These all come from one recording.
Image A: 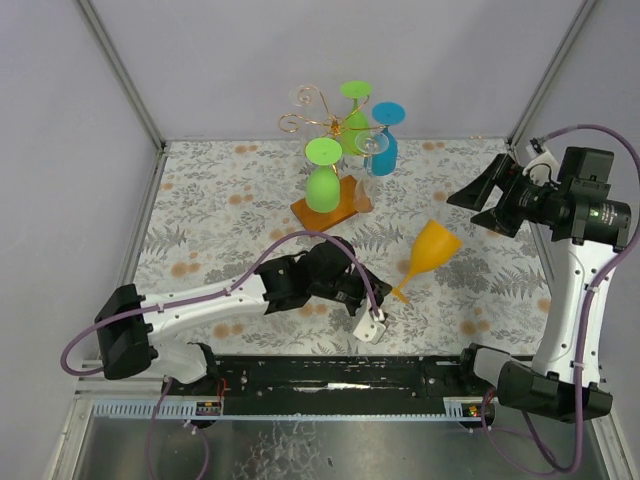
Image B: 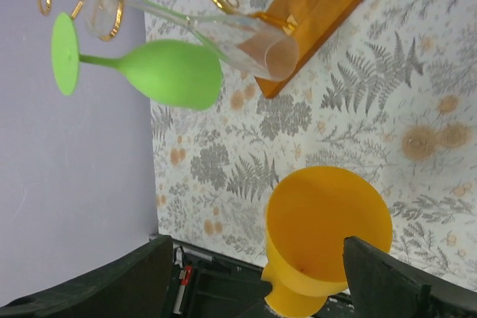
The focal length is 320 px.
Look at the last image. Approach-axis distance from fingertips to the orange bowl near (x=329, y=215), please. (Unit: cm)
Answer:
5.6cm.
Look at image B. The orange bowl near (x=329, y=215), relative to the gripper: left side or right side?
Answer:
Right.
